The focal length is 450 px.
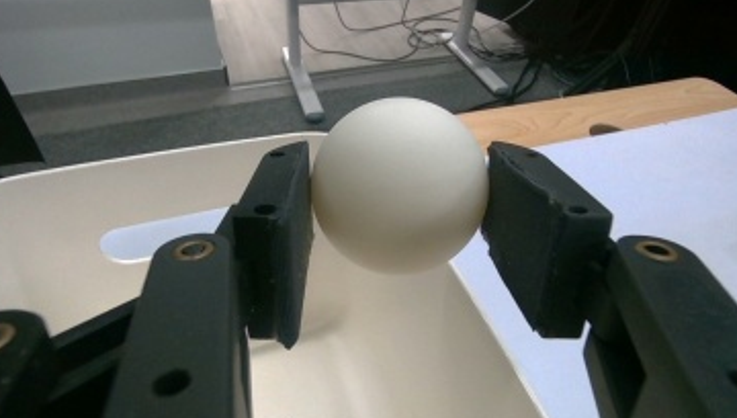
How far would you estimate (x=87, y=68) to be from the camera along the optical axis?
1595 mm

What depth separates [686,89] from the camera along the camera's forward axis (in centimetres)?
62.2

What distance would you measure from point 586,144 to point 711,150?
0.473ft

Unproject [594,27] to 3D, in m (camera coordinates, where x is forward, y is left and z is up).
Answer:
(1.661, -0.848, 0.678)

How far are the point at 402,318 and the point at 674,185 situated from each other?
364 mm

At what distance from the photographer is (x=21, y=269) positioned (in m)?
0.192

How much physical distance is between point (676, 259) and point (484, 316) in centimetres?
7.7

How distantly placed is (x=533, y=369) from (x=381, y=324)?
11.2 centimetres

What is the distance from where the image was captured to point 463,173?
0.105 m

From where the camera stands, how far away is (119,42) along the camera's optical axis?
1575 mm

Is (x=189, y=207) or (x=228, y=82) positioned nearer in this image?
(x=189, y=207)

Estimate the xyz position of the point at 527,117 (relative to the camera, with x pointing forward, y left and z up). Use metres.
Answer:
(0.542, -0.194, 0.111)

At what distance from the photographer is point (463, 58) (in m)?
2.064

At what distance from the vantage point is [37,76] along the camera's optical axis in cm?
156.3

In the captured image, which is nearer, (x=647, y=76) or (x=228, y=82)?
(x=647, y=76)

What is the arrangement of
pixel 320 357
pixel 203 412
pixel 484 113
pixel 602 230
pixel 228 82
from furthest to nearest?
pixel 228 82
pixel 484 113
pixel 320 357
pixel 602 230
pixel 203 412

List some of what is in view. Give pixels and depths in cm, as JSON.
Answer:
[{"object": "bin", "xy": [60, 226], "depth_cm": 19.5}, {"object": "ball", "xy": [400, 183], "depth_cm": 10.1}]

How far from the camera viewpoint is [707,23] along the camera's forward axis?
1.334m
